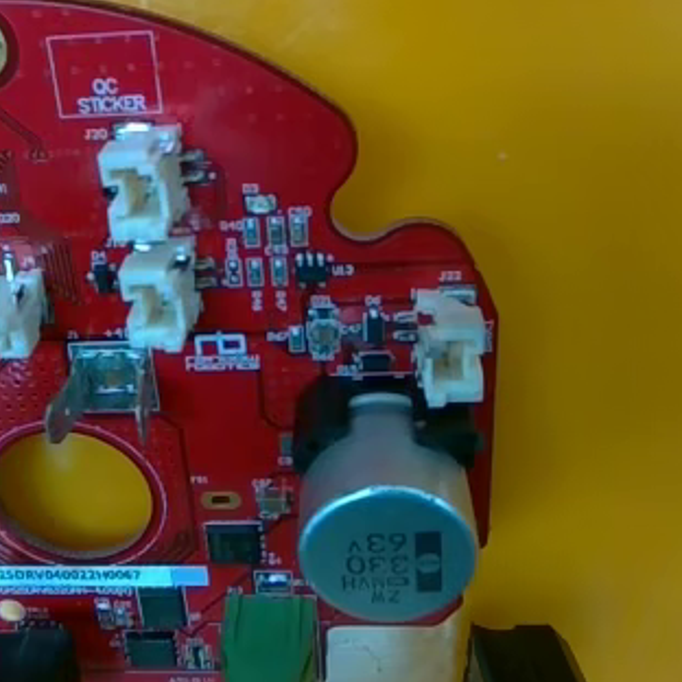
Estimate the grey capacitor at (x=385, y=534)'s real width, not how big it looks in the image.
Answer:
About 15 millimetres
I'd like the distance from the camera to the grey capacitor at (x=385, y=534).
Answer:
About 74 millimetres
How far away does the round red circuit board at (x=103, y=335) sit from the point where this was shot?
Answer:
About 86 millimetres
